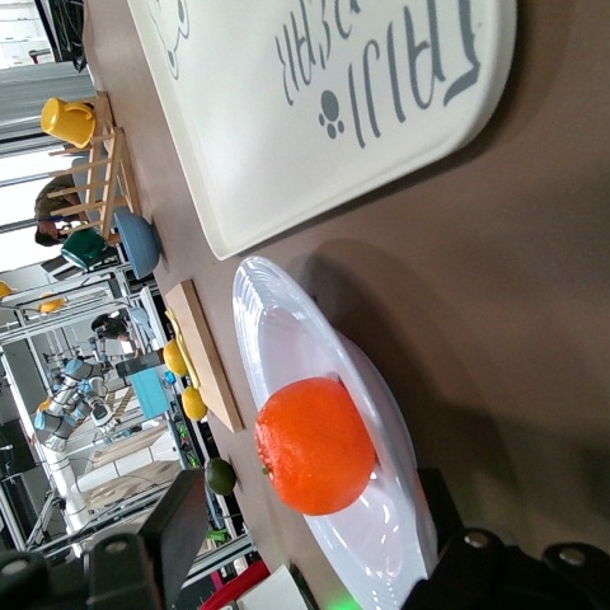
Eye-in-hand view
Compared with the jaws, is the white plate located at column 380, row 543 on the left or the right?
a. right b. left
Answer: a
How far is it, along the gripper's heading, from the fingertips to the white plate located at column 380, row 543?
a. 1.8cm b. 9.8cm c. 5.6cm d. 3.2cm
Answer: b
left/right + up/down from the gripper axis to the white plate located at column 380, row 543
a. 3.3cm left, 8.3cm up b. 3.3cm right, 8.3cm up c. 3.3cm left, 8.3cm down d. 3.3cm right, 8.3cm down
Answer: d
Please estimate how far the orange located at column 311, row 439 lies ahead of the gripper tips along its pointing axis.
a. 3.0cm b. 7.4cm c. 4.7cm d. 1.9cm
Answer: b
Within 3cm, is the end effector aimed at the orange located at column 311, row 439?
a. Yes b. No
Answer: a
